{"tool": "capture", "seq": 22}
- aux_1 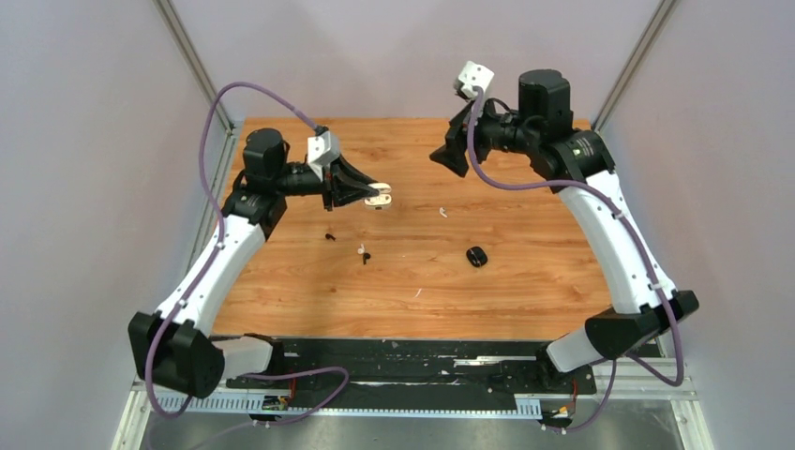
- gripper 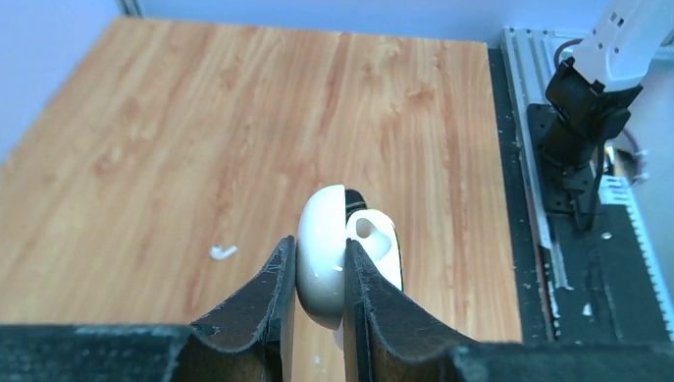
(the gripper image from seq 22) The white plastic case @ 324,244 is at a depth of 5.2 inches.
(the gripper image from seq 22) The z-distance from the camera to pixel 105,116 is 25.5 inches.
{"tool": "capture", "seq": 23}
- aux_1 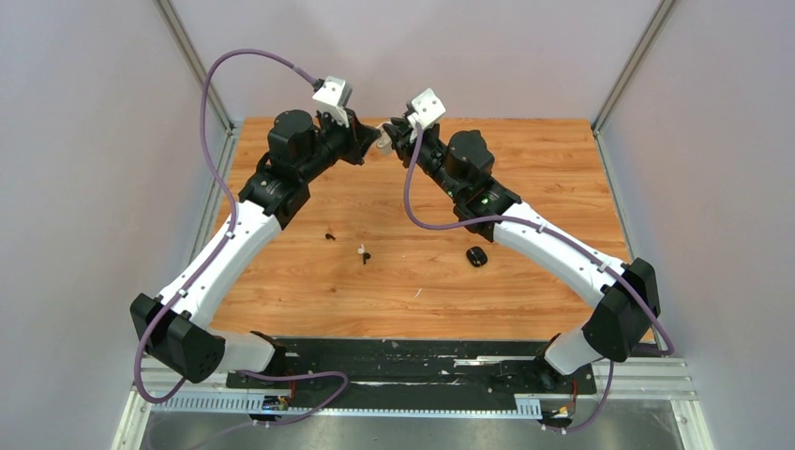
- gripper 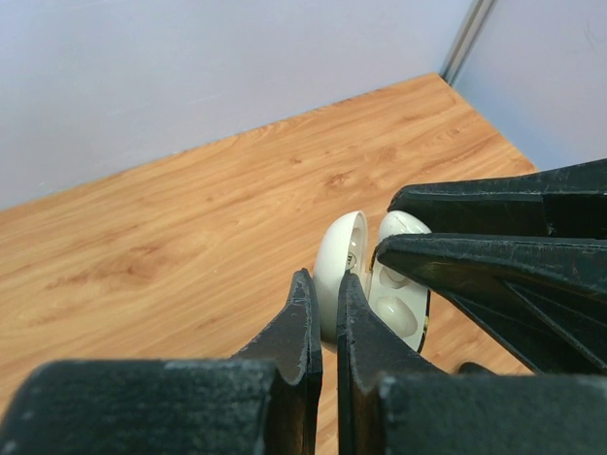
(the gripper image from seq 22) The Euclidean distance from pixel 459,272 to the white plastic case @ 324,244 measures 15.8 inches.
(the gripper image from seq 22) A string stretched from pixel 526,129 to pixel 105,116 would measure 25.2 inches.
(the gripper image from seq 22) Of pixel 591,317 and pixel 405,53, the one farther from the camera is pixel 405,53.
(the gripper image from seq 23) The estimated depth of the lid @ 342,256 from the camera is 5.3 inches.
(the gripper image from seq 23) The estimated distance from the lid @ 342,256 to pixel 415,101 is 29.0 inches.
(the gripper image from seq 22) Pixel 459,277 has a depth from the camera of 19.4 inches.
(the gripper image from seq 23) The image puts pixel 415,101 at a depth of 31.3 inches.
